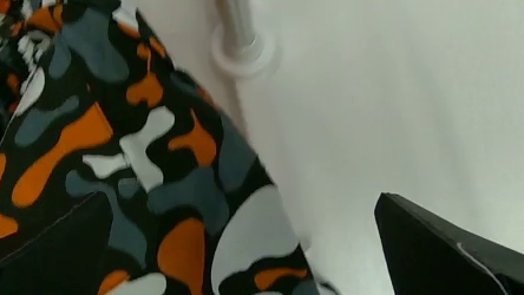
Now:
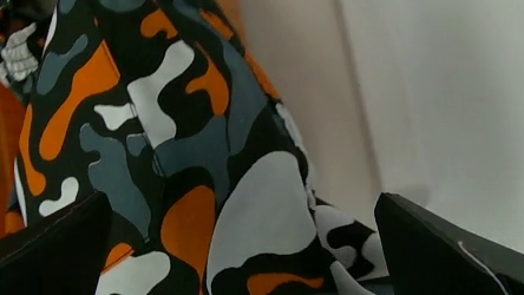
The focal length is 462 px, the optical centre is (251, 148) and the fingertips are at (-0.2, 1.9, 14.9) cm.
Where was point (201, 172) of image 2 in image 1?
[189, 209]
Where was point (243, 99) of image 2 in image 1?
[237, 151]
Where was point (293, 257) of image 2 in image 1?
[285, 258]
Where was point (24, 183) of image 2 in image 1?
out of view
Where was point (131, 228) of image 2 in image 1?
[127, 256]
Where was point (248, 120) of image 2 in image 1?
[245, 165]
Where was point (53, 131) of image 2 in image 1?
[31, 179]
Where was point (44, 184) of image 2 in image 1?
[15, 227]
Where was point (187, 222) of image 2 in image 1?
[179, 248]
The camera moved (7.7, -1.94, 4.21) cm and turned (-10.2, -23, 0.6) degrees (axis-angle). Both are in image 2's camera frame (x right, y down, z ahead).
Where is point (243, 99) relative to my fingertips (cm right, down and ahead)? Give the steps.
Match in image 1: (237, 151)
Lens distortion: small
Corrected for the turn = (237, 151) rotated by (10.2, 23, -0.6) degrees = (432, 63)
Shift in x = 432 - 243 = 189 px
Pixels from centre = 432 - 251 = 181 px
Depth = (focal length * move right - pixels from centre * move ahead) / shift = (462 * 7.7 - 181 * 4.21) / 189 = (3557.4 - 762.01) / 189 = 2795.39 / 189 = 14.8 cm
Right of the camera = (x - centre x) * depth / focal length = (243 - 251) * 14.8 / 462 = -0.3 cm
Down from the camera = (y - centre y) * depth / focal length = (99 - 148) * 14.8 / 462 = -1.6 cm
From the fingertips = (right, down, depth) - fingertips = (-0.3, -1.6, 14.8) - (-0.2, 1.9, 14.9) = (-0.1, -3.5, -0.1) cm
Is that point where the fingertips would close? no
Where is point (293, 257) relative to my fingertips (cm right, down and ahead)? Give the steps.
Match in image 1: (285, 258)
Lens distortion: small
Corrected for the turn = (285, 258) rotated by (10.2, 23, -0.6) degrees = (486, 179)
Shift in x = 486 - 293 = 193 px
Pixels from centre = 486 - 251 = 235 px
Depth = (focal length * move right - pixels from centre * move ahead) / shift = (462 * 7.7 - 235 * 4.21) / 193 = (3557.4 - 989.35) / 193 = 2568.05 / 193 = 13.3 cm
Right of the camera = (x - centre x) * depth / focal length = (293 - 251) * 13.3 / 462 = 1.2 cm
Down from the camera = (y - centre y) * depth / focal length = (257 - 148) * 13.3 / 462 = 3.1 cm
From the fingertips = (right, down, depth) - fingertips = (1.2, 3.1, 13.3) - (-0.2, 1.9, 14.9) = (1.4, 1.2, -1.6) cm
Is that point where the fingertips would close? yes
